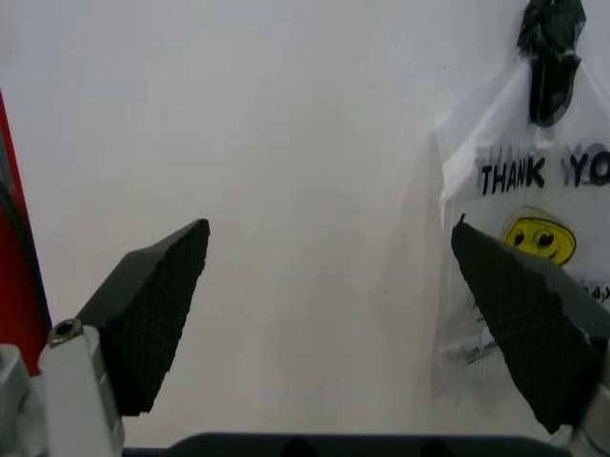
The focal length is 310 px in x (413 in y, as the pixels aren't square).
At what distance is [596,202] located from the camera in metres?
0.43

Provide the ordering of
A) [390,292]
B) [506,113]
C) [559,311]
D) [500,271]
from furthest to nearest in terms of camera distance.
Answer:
[390,292] → [506,113] → [500,271] → [559,311]

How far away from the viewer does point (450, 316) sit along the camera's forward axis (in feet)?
1.41

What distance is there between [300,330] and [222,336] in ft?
0.45

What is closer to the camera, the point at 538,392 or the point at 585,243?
the point at 538,392

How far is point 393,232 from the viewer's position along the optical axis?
49.0 cm

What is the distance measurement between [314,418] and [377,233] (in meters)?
0.28

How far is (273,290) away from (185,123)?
24.0cm

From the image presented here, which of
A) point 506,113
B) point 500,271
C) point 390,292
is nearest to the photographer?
point 500,271

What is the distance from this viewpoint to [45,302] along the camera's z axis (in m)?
0.56

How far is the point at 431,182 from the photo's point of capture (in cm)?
47.3

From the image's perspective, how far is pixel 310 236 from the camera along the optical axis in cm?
49.5

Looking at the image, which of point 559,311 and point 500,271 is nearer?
point 559,311

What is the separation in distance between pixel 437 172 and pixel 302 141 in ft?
0.68

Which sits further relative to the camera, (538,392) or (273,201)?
(273,201)

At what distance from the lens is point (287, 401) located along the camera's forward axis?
55.9cm

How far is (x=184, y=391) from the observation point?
561mm

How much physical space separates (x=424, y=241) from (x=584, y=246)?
0.22 metres

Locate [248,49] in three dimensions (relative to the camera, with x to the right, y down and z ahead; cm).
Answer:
(-7.8, -19.3, 44.0)

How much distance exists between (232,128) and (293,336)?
0.28 m

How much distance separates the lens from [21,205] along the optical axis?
1.708ft

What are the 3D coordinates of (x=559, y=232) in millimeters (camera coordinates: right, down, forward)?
(375, 3, 449)

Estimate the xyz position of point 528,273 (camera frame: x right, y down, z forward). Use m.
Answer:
(0.064, 0.009, 0.087)
